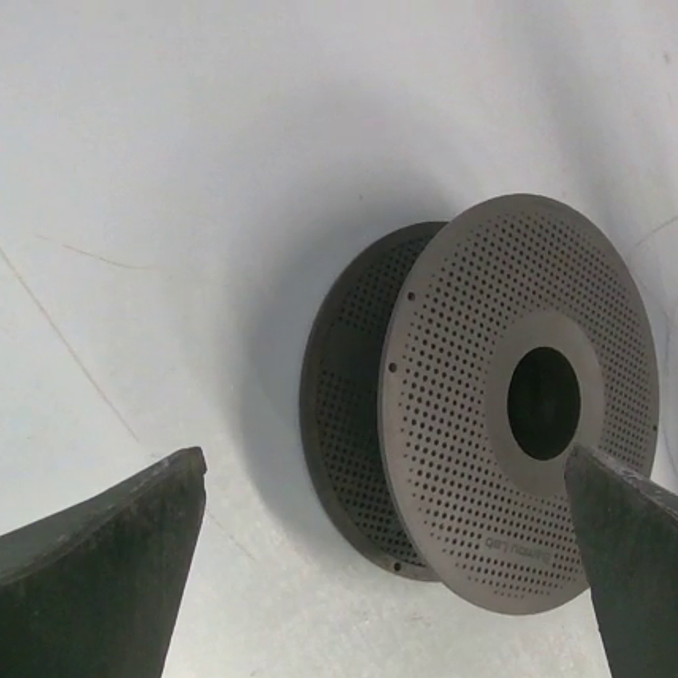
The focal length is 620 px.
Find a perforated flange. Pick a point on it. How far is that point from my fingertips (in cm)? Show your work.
Where the fingertips would meet: pixel (382, 446), depth ≈ 14.9 cm
Perforated flange: pixel (518, 349), depth ≈ 28.1 cm
Forward = object depth - fingertip depth = 28.1 - 14.9 = 13.2 cm
Right of the fingertips ≈ 6.0 cm
Down from the fingertips ≈ -2.9 cm
Total distance = √(forward² + right² + down²) = √(13.2² + 6.0² + (-2.9)²) = 14.8 cm
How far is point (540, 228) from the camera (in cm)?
29.1
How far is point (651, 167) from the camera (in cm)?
47.4
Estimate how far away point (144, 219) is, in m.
0.24
